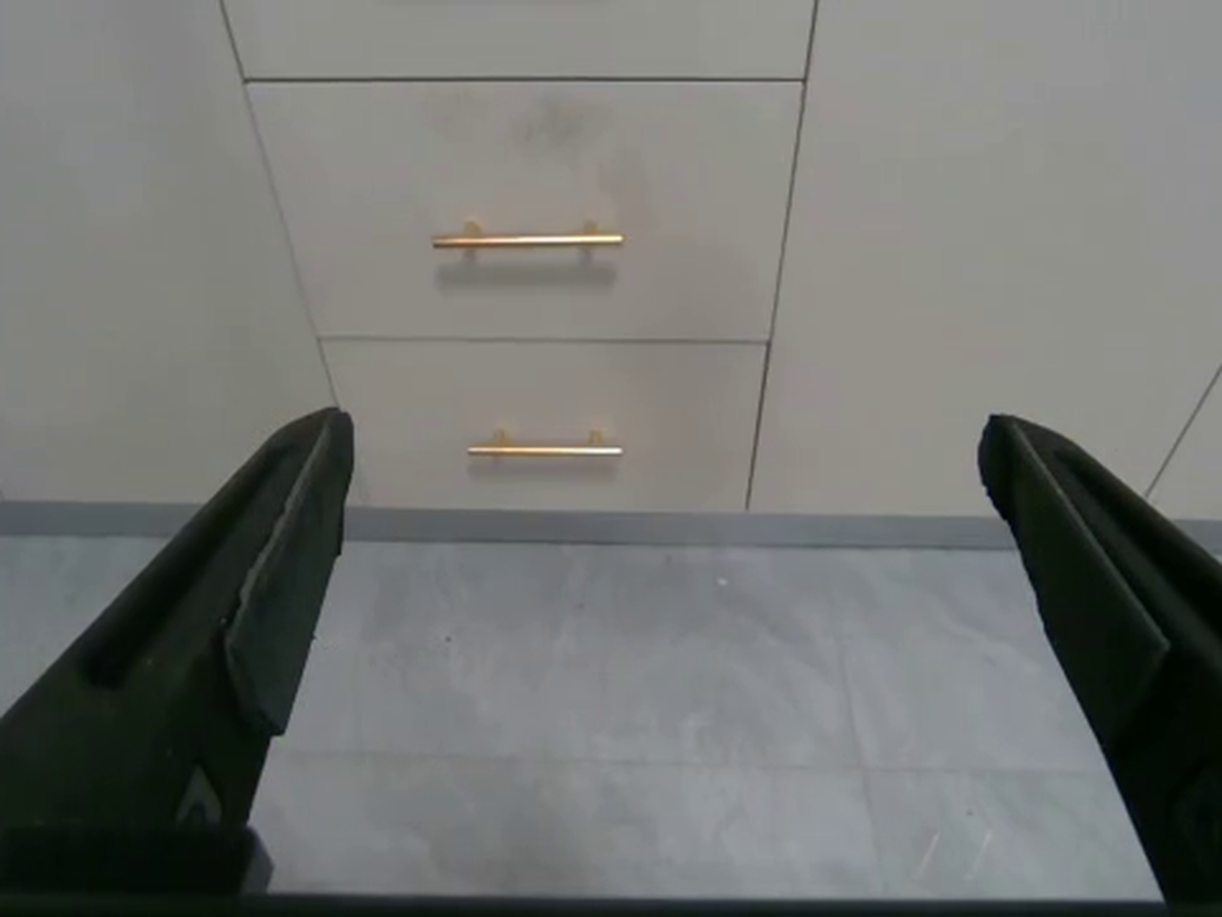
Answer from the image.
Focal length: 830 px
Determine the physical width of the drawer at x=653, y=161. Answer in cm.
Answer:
21.0
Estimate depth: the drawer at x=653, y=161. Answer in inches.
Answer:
24.1
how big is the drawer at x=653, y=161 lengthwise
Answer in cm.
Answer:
39.2
